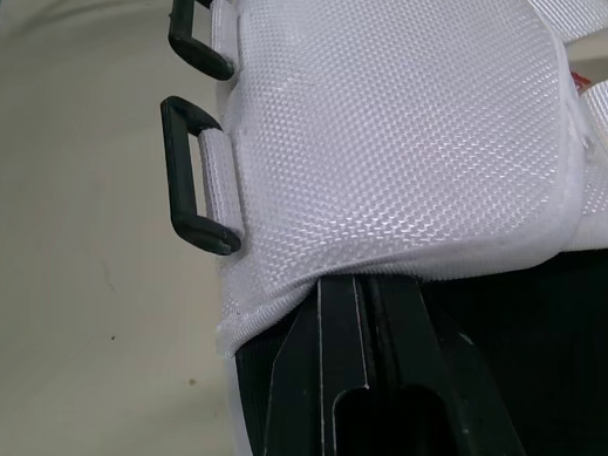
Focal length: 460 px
1. distance from camera to point column 455, row 45?
~106 mm
2. What's the range from the camera to point column 511, row 150?
~90 mm
3. Give me the range from the camera to point column 333, row 189.
~92 mm
4. Estimate the camera's range to point column 378, row 103.
~100 mm
5. Guess how far point column 546, row 107 is from the lens.
~97 mm
6. How far away from the viewer does point column 329, row 388 sit?
~60 mm
